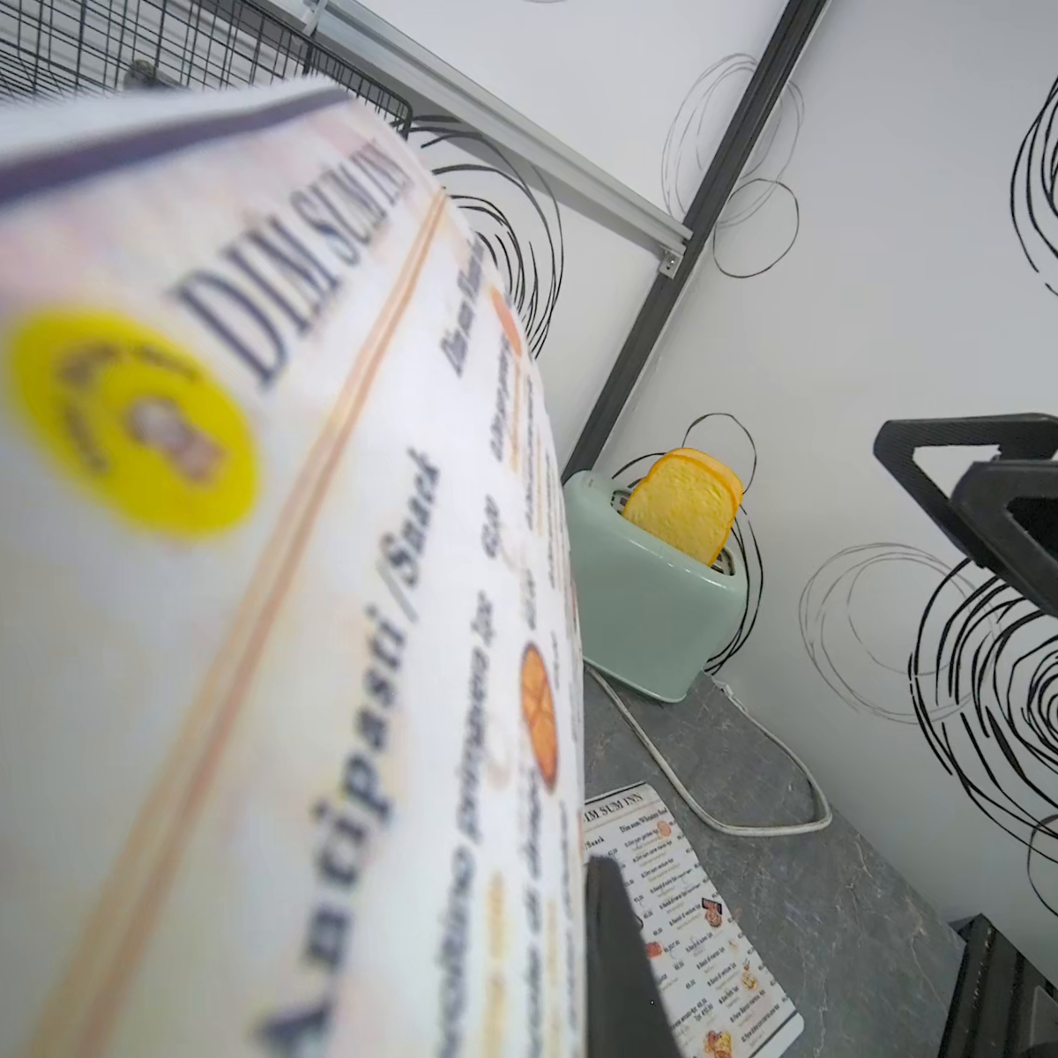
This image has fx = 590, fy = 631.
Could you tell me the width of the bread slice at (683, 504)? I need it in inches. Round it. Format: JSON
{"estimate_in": 4}
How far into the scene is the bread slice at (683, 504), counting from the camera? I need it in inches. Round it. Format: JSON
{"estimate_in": 24}
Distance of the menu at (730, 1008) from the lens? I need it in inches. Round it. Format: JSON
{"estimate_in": 17}
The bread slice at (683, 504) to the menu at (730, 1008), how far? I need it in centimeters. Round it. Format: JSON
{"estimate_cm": 40}
